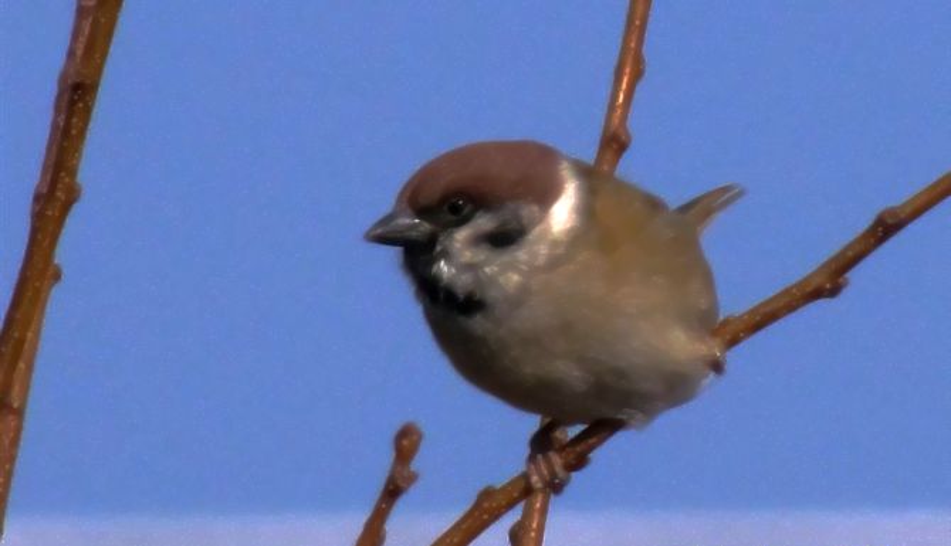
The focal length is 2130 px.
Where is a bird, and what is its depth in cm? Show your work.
Location: (561, 280)
Edges: (399, 195), (720, 368)
Apparent size = √((720 - 399)² + (368 - 195)²) = 365 px
Physical size ≈ 6.3 cm
Depth = focal length × physical size / apparent size = 2130 × 6.3 / 365 = 36.8 cm
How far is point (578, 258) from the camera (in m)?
0.37
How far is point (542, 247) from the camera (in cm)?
37.0
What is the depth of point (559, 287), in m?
0.37
